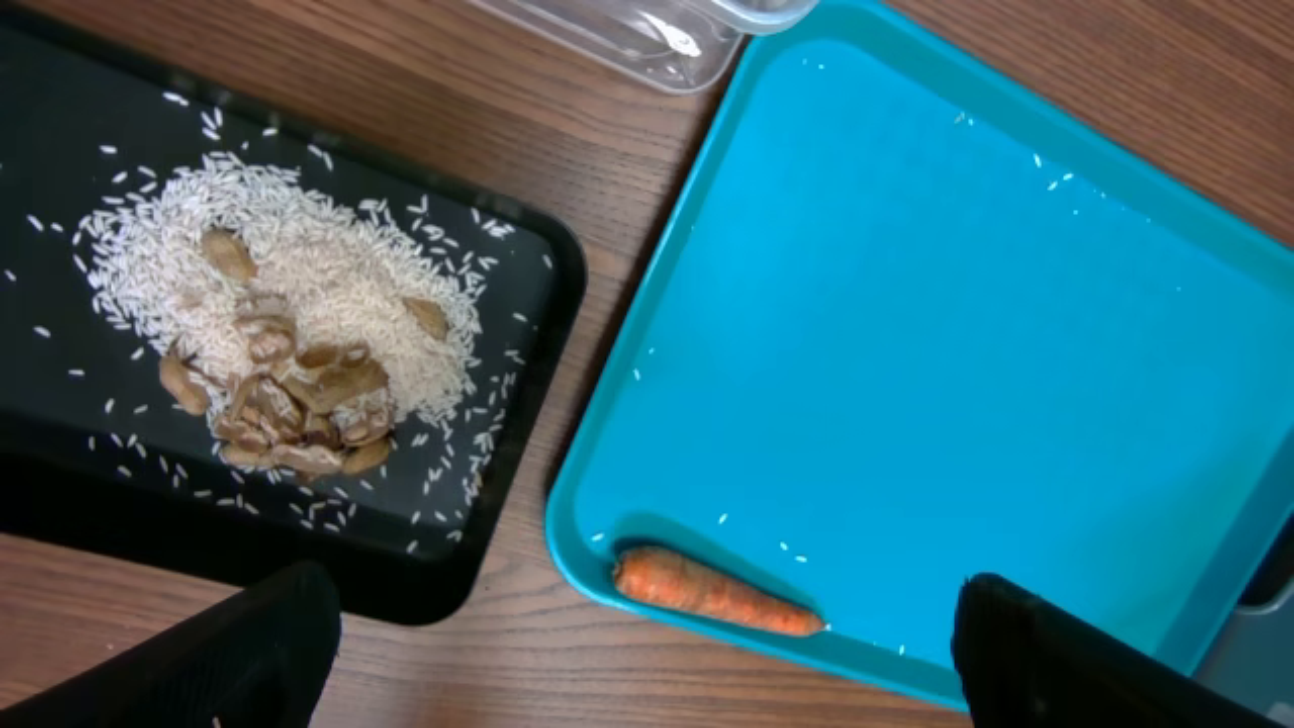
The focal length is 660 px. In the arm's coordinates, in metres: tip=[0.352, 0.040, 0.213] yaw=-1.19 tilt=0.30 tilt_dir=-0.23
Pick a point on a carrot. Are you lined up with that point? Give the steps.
Carrot: at (662, 579)
Going straight down, the gripper lands at: (564, 344)
Offset right in the image: about 0.044 m
Offset up in the image: about -0.113 m
Image right, in the arm's axes = (cos(yaw), sin(yaw)) = (cos(-1.19), sin(-1.19)) = (0.372, -0.928)
Image up, in the arm's axes = (-sin(yaw), cos(yaw)) = (0.928, 0.372)
Move = offset right * image right + offset up * image up = 0.044 * (0.372, -0.928) + (-0.113) * (0.928, 0.372) = (-0.088, -0.083) m
Target = tip + move = (0.352, 0.040) + (-0.088, -0.083) = (0.264, -0.043) m
Length of the move = sqrt((-0.088)^2 + (-0.083)^2) = 0.121 m
Lined up (within 0.02 m)? 0.121 >= 0.02, so no
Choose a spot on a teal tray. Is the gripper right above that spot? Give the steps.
Teal tray: at (945, 383)
Going straight down, the gripper lands at: (564, 344)
Offset right in the image: about 0.196 m
Offset up in the image: about -0.026 m
Image right, in the arm's axes = (cos(yaw), sin(yaw)) = (cos(-1.19), sin(-1.19)) = (0.372, -0.928)
Image up, in the arm's axes = (-sin(yaw), cos(yaw)) = (0.928, 0.372)
Move = offset right * image right + offset up * image up = 0.196 * (0.372, -0.928) + (-0.026) * (0.928, 0.372) = (0.049, -0.192) m
Target = tip + move = (0.352, 0.040) + (0.049, -0.192) = (0.401, -0.152) m
Length of the move = sqrt(0.049^2 + (-0.192)^2) = 0.198 m
Lined up (within 0.02 m)? 0.198 >= 0.02, so no
